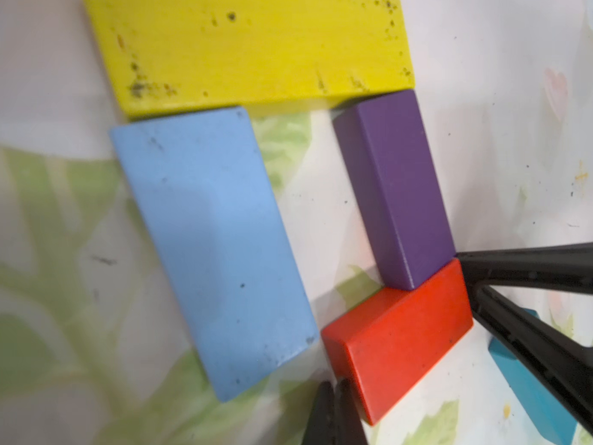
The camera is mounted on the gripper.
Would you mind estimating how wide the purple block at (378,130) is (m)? The purple block at (378,130): about 0.031 metres.
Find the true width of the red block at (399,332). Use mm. Somewhere near 32 millimetres.
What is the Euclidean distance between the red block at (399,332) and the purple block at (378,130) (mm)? Close to 63 millimetres.
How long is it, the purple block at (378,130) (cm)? I make the purple block at (378,130) about 6.1 centimetres.
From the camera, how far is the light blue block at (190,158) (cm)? It's about 6.5 centimetres away.
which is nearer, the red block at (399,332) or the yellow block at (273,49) The yellow block, by the look of it.
